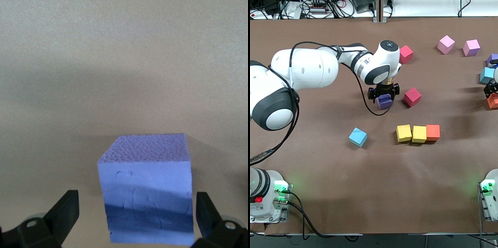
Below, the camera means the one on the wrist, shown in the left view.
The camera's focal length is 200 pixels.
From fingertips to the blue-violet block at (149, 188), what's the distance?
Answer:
about 4.5 centimetres
